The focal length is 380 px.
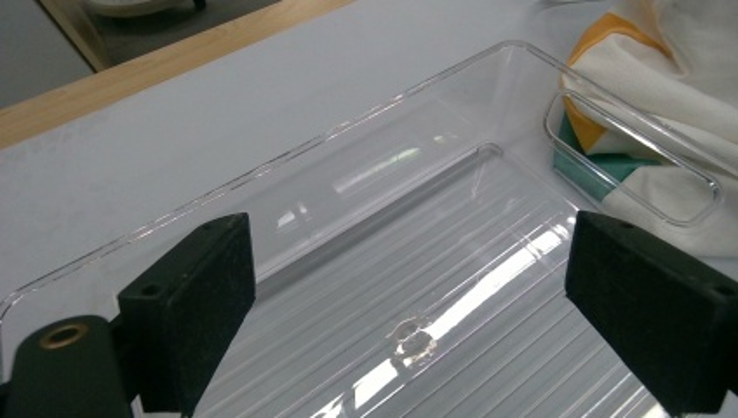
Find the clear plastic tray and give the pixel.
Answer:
(261, 201)

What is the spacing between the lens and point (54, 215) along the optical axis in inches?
9.97

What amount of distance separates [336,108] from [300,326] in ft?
0.555

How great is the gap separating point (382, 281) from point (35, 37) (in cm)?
134.9

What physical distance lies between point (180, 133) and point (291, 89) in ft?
0.308

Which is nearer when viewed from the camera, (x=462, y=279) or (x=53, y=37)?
(x=462, y=279)

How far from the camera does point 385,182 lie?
24.8 cm

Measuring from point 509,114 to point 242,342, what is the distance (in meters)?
0.232

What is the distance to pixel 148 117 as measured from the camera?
30.5cm

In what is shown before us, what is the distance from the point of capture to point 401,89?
30.1cm

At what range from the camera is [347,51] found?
33.6 centimetres

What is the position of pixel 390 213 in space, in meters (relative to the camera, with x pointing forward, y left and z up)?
(0.234, -0.014, -0.003)

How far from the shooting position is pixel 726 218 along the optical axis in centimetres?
19.0

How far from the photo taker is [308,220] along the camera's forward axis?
0.236 metres

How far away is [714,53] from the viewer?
20.0cm

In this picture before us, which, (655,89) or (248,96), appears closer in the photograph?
(655,89)

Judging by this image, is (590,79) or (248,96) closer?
(590,79)

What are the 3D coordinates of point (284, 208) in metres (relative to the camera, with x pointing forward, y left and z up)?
(0.243, 0.053, 0.000)
